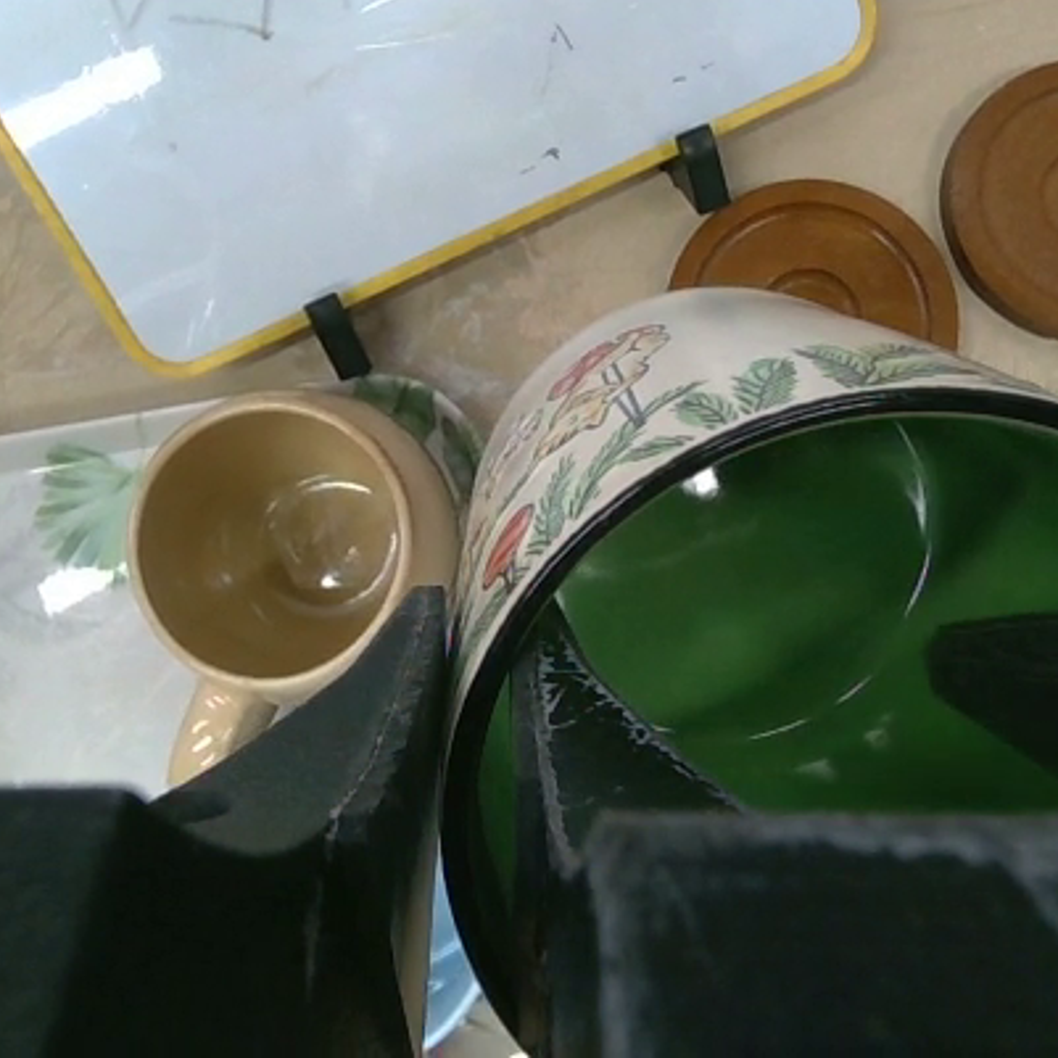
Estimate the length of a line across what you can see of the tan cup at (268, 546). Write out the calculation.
Real size ~ 9.4 cm
Endpoints: (153, 628), (416, 442)
Apparent size = sqrt((416 - 153)**2 + (628 - 442)**2) = 322 px
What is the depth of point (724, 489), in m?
0.186
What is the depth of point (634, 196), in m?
0.403
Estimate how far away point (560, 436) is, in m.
0.141
